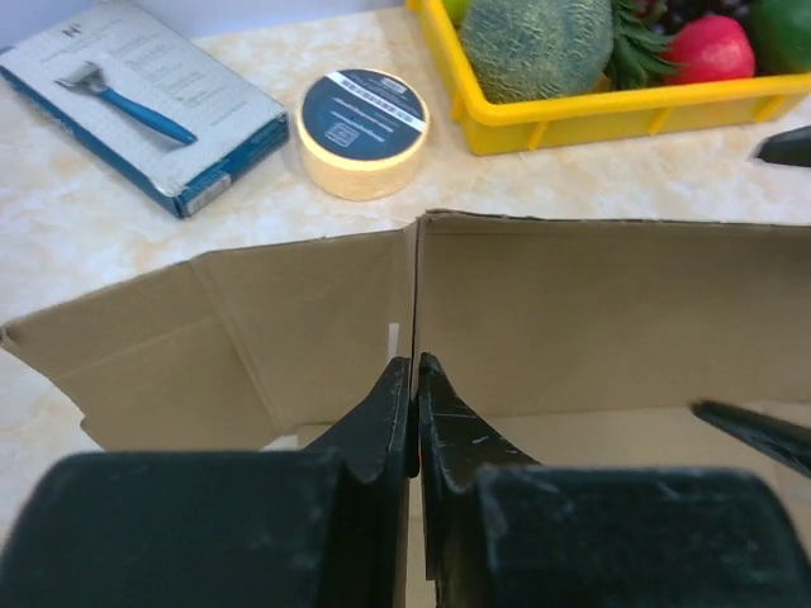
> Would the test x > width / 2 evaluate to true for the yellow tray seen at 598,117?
yes
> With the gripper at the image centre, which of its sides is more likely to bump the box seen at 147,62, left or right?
left
